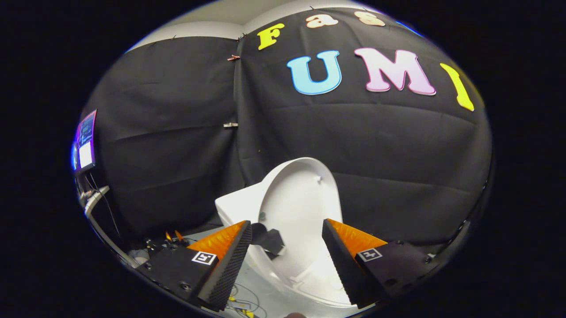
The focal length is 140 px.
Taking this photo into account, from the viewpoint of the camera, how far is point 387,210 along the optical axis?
1.875 ft

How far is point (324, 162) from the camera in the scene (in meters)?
0.76

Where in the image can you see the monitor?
(85, 141)

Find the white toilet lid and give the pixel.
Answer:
[300,199]

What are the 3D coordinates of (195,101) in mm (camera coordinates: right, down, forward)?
(-631, -501, 765)

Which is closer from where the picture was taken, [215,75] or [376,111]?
[376,111]

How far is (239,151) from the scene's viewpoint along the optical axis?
42.58 inches

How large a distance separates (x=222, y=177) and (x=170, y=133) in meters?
0.56

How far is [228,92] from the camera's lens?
93.8cm

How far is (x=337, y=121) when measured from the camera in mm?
660

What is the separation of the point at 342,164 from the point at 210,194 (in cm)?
94.4

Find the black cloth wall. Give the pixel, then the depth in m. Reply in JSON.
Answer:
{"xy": [376, 145], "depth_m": 0.567}

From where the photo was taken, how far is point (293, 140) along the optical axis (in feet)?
2.81

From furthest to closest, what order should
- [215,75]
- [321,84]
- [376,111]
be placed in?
[215,75]
[321,84]
[376,111]

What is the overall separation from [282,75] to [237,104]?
0.43 metres

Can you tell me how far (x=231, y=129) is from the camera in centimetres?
102.5

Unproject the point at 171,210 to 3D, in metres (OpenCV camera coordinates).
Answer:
(-0.830, 0.373, 0.744)

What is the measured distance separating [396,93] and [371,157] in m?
0.38

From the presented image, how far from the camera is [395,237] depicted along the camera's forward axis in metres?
0.54

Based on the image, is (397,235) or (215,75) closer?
(397,235)
